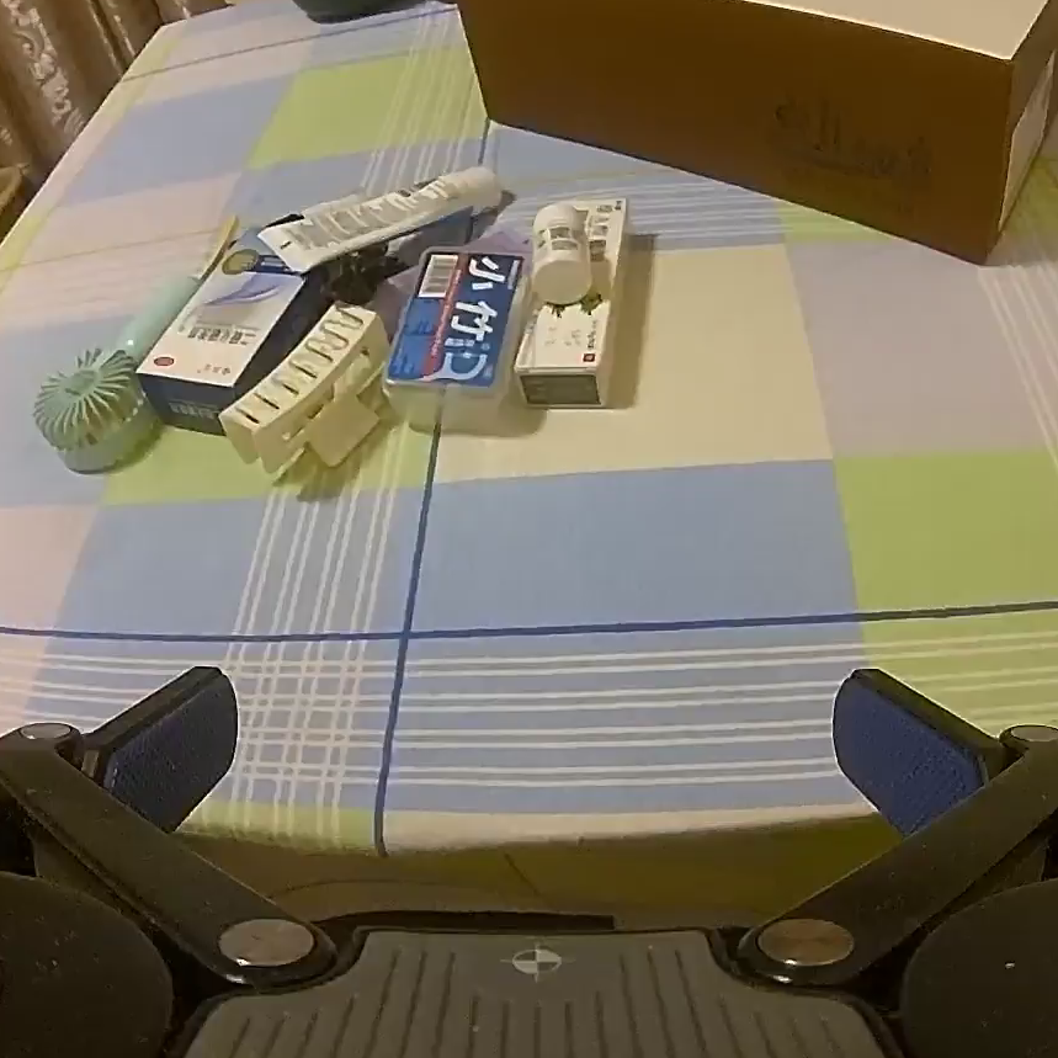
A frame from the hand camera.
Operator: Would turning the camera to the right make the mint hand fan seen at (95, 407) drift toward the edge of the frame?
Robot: Yes
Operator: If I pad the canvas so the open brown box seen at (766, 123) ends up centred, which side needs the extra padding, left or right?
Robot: Right
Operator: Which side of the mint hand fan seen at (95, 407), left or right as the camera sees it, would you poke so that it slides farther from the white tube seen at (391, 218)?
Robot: Right
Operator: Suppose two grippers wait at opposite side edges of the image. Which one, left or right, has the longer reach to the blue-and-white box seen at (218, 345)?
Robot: Right
